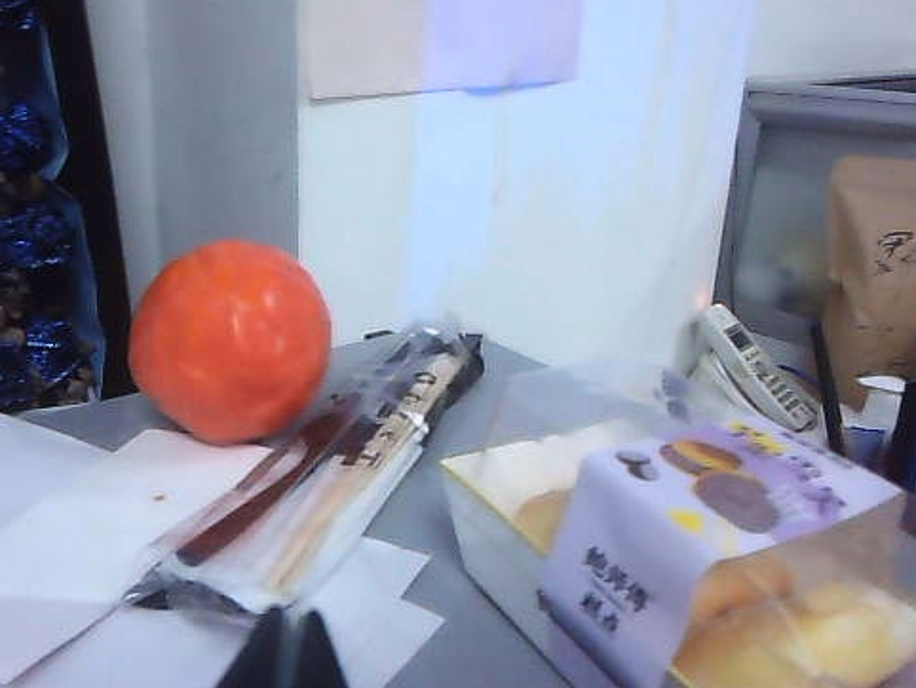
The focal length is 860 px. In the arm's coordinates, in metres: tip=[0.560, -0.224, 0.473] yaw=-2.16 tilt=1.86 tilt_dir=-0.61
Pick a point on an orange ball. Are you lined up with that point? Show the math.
Orange ball: at (227, 343)
Going straight down, the gripper lands: below the picture
Error right in the picture ≈ -0.045 m
Error up in the picture ≈ 0.210 m
Picture right, in the arm's axes = (cos(yaw), sin(yaw)) = (cos(-2.16), sin(-2.16)) = (-0.556, -0.831)
Picture up, in the arm's axes = (-sin(yaw), cos(yaw)) = (0.831, -0.556)
Move = error right × picture right + error up × picture up = -0.045 × (-0.556, -0.831) + 0.210 × (0.831, -0.556) = (0.200, -0.079) m
Target = tip + move = (0.560, -0.224) + (0.200, -0.079) = (0.760, -0.303) m
Length of the move = √(0.200² + (-0.079)²) = 0.215 m
Lined up (within 0.02 m)? 0.215 ≥ 0.02, so no
